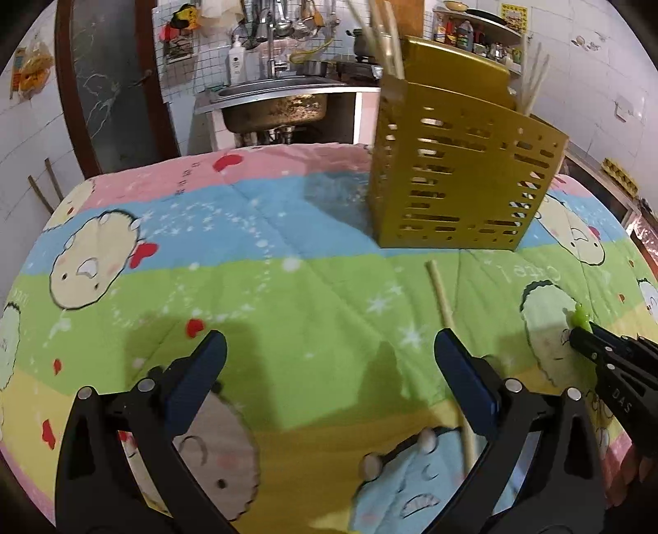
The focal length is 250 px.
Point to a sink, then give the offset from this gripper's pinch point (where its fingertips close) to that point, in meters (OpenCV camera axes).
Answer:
[272,103], offset (-0.212, -0.623, 0.667)

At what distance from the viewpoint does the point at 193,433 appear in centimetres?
10.2

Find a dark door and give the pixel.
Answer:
[111, 82]

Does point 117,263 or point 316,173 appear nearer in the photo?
point 117,263

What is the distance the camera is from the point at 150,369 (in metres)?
0.122

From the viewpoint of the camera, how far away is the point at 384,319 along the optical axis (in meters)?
0.156

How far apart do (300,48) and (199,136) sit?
29.22 inches

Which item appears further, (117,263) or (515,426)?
(117,263)

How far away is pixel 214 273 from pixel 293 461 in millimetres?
138

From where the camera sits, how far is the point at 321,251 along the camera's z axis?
0.193 meters

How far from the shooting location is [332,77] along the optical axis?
1034mm

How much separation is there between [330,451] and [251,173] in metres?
0.269

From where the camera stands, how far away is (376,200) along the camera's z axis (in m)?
0.203

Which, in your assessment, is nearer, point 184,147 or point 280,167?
point 280,167

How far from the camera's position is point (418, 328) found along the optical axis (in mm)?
152

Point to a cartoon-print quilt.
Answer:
(247, 255)

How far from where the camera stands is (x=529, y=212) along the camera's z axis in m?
0.173

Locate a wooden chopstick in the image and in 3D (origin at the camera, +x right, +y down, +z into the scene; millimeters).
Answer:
[443, 303], at (79, 30, 163)

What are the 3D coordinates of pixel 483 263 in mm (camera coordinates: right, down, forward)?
(132, 2, 190)

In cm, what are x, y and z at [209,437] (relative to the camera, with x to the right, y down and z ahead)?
(-6.5, 9.6, 10.2)

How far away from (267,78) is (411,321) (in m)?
1.389
